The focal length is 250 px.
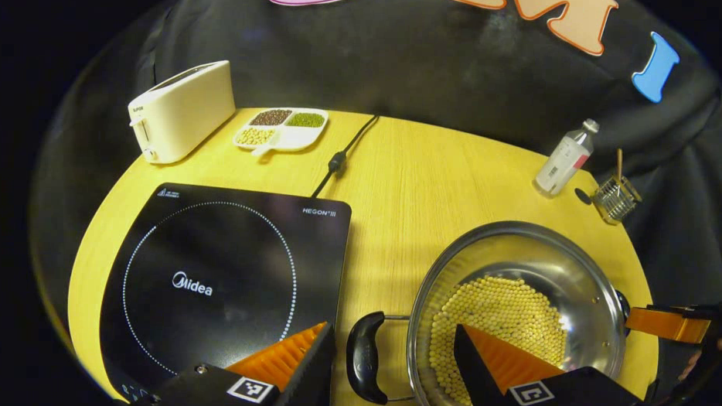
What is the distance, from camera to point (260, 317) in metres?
0.161

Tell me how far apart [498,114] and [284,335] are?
54.9 cm

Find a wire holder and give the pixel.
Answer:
(615, 199)

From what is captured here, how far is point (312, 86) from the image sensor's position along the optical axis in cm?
45.9

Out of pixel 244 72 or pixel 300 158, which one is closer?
pixel 300 158

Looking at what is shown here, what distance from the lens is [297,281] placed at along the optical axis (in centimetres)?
18.8

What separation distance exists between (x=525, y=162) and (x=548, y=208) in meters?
0.142

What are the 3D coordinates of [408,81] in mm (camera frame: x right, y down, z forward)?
(81, -270, 421)

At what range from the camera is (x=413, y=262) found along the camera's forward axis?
0.255 m

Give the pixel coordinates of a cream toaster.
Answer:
(181, 109)

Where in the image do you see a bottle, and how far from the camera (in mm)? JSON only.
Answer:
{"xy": [565, 160], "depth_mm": 298}

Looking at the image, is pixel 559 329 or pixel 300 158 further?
pixel 300 158

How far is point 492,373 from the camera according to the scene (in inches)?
2.85

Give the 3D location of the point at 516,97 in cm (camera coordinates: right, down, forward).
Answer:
(29.7, -25.5, 38.2)

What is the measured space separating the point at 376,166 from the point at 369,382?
0.318 metres

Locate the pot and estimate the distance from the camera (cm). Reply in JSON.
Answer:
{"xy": [518, 317], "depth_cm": 18.8}

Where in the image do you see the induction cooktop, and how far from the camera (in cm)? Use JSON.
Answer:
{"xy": [219, 286], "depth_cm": 17.5}

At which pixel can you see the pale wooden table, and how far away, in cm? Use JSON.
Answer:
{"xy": [412, 200], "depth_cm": 32.3}

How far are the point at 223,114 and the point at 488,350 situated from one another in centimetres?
57.5

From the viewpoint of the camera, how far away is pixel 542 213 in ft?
1.070

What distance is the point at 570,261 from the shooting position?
186 millimetres

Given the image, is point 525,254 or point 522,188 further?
point 522,188

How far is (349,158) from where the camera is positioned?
38.0 centimetres
